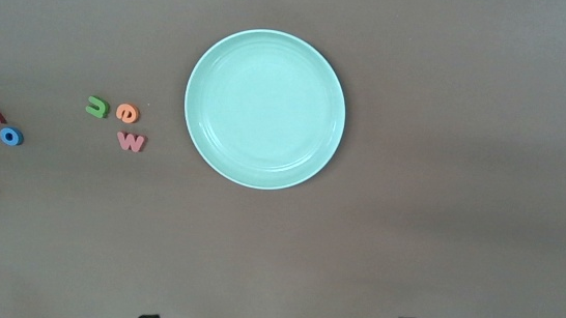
From the viewpoint of this photo, the plate is 515 millimeters away.
Edge to edge, the plate spans 198 millimeters.
